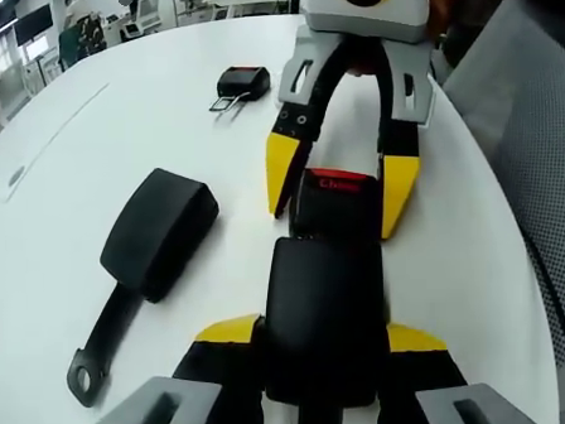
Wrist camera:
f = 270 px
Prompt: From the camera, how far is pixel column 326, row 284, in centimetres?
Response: ~10.5 centimetres

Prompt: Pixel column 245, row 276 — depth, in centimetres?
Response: ~14.5 centimetres

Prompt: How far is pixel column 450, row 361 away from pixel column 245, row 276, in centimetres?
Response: ~11.0 centimetres

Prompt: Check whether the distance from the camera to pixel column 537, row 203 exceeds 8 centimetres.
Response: yep

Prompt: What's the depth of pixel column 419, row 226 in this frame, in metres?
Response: ~0.155 metres

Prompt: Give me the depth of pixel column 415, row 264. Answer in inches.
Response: ~5.5 inches

